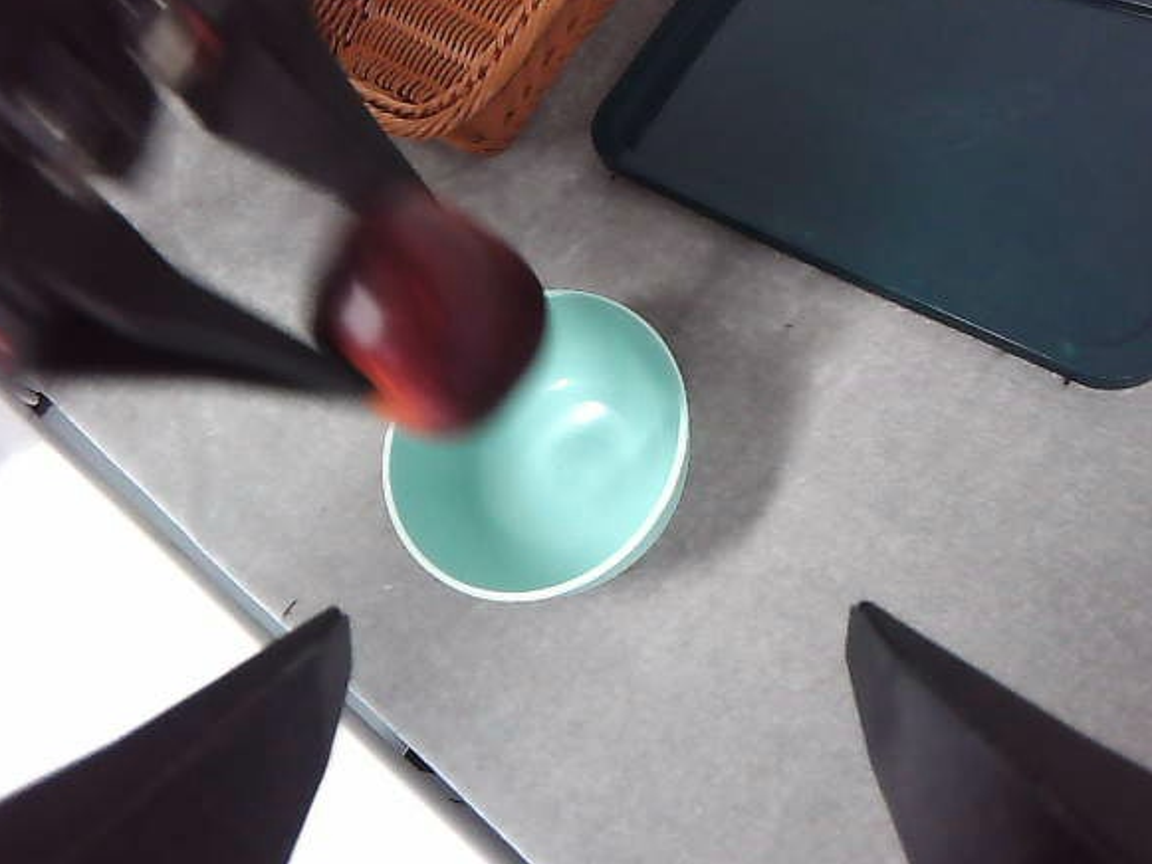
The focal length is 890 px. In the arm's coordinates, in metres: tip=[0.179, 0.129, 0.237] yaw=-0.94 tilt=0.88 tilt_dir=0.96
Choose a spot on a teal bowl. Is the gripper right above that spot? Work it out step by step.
Teal bowl: pixel (536, 506)
Where the gripper would land: (823, 762)
Error right in the image ≈ -0.104 m
Error up in the image ≈ 0.100 m
Image right, in the arm's axes = (cos(yaw), sin(yaw)) = (cos(-0.94), sin(-0.94)) = (0.590, -0.808)
Image up, in the arm's axes = (-sin(yaw), cos(yaw)) = (0.808, 0.590)
Move = error right × image right + error up × image up = -0.104 × (0.590, -0.808) + 0.100 × (0.808, 0.590) = (0.019, 0.143) m
Target = tip + move = (0.179, 0.129) + (0.019, 0.143) = (0.198, 0.272) m
Length of the move = √(0.019² + 0.143²) = 0.144 m
Lined up (within 0.02 m)? 0.144 ≥ 0.02, so no
